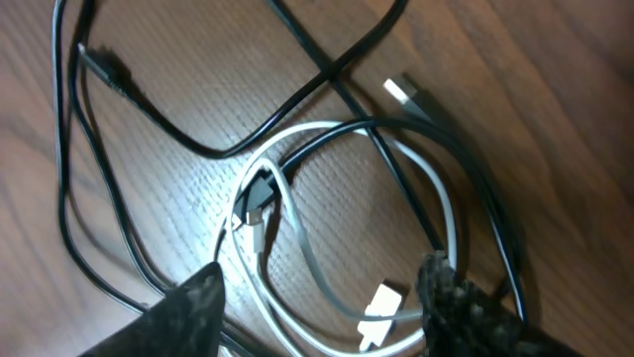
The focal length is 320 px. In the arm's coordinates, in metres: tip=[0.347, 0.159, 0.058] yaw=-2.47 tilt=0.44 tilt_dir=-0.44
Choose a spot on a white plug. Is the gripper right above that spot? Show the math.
White plug: at (383, 306)
Where the gripper would land: (342, 241)
Error right in the picture ~ 0.021 m
Error up in the picture ~ -0.032 m
Picture right, in the arm's axes = (cos(yaw), sin(yaw)) = (cos(-2.47), sin(-2.47)) = (-0.783, -0.622)
Picture up, in the arm's axes = (-sin(yaw), cos(yaw)) = (0.622, -0.783)
Move = error right * picture right + error up * picture up = 0.021 * (-0.783, -0.622) + (-0.032) * (0.622, -0.783) = (-0.036, 0.012) m
New position = tip + move = (0.347, 0.159) + (-0.036, 0.012) = (0.311, 0.171) m
Length of the move = sqrt((-0.036)**2 + 0.012**2) = 0.038 m
Lined up (within 0.02 m)? 0.038 >= 0.02, so no
